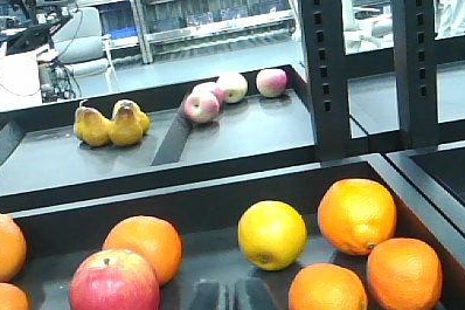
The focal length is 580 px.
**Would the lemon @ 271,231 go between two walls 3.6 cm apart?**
no

